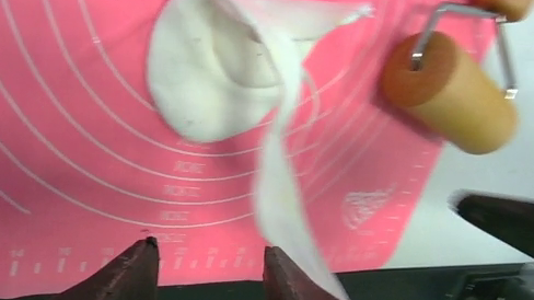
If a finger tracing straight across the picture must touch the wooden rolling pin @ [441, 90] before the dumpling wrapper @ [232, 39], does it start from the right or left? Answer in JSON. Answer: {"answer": "right"}
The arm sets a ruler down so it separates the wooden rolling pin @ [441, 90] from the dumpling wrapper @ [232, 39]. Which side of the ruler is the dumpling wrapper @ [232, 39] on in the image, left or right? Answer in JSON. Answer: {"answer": "left"}
